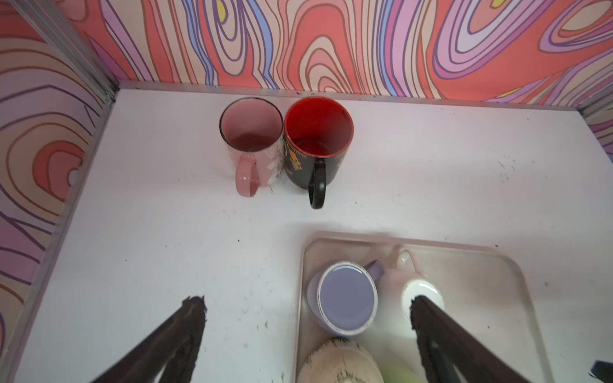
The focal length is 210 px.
closest to lens, the surface at (291, 124) or the surface at (339, 359) ... the surface at (339, 359)
estimated depth of the surface at (433, 246) ... 38 cm
the surface at (336, 200) / the surface at (339, 359) distance ... 22 cm
sensor-to-surface at (100, 303) distance ... 30 cm
